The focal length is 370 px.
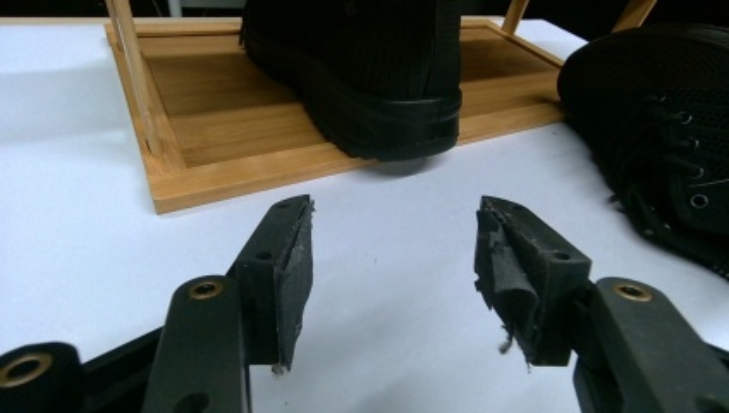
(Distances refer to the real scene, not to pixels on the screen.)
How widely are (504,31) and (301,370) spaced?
0.505 metres

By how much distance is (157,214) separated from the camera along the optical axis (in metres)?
0.187

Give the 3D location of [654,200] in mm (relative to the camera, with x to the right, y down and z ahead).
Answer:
(186, -4, 237)

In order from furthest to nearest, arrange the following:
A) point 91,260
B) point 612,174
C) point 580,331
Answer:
point 612,174, point 91,260, point 580,331

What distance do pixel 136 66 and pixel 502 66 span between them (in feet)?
1.201

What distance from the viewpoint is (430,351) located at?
0.160 meters

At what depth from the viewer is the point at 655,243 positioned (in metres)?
0.241

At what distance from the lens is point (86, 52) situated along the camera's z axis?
0.948ft

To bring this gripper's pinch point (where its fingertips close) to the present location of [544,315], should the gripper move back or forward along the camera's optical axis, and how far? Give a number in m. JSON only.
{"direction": "back", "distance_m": 0.038}

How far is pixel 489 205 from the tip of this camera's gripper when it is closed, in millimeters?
28

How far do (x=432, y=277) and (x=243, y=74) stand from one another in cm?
22.2

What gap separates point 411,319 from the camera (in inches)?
6.70

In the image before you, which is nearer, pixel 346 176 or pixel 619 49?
pixel 346 176

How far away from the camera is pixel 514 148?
0.973 ft

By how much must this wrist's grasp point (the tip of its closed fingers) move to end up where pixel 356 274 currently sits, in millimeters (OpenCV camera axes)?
(-13, 26, 69)

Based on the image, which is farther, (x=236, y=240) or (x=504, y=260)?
(x=236, y=240)

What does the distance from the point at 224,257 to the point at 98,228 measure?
0.061 m

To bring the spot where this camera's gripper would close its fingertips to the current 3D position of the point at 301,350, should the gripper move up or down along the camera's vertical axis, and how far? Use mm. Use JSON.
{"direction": "down", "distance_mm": 51}

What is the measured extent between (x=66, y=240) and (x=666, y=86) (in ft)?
1.167

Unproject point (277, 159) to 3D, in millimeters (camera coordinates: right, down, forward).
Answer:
(-51, -28, 220)

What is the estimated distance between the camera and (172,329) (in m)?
0.060

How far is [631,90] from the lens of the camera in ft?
0.857

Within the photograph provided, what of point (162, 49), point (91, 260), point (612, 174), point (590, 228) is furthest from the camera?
point (162, 49)

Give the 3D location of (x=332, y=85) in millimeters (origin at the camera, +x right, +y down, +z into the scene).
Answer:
(-20, -75, 229)

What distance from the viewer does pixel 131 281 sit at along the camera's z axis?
159 mm

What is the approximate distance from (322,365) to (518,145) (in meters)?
0.237

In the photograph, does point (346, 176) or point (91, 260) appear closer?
point (91, 260)
